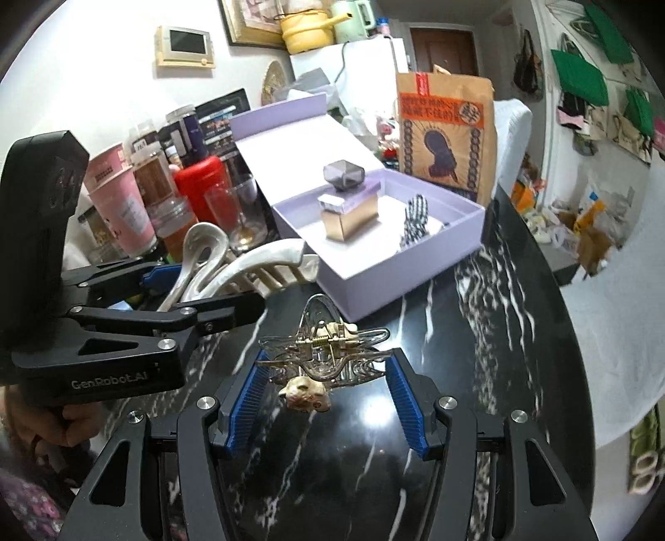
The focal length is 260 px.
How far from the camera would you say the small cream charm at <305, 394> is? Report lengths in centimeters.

9.9

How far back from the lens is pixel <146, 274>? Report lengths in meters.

0.145

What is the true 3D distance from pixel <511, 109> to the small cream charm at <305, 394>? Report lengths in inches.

29.3

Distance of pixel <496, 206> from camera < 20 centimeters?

No.

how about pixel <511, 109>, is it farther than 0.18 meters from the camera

Yes.

